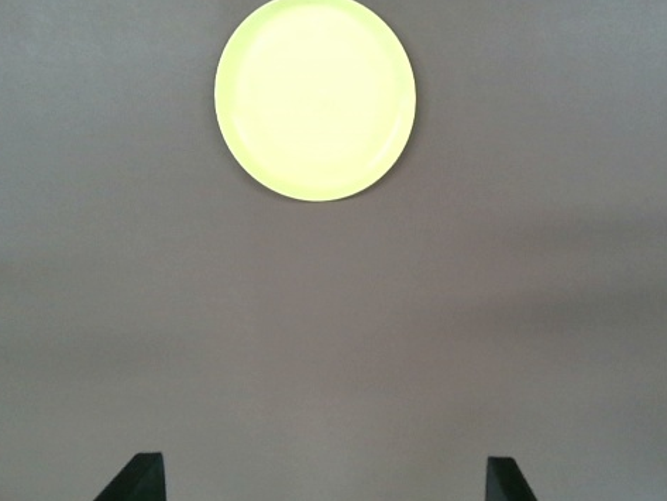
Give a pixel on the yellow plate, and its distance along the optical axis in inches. (315, 96), 20.5 inches
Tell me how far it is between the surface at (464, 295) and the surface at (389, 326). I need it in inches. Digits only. 3.4
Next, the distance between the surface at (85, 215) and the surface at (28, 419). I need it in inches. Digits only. 10.0
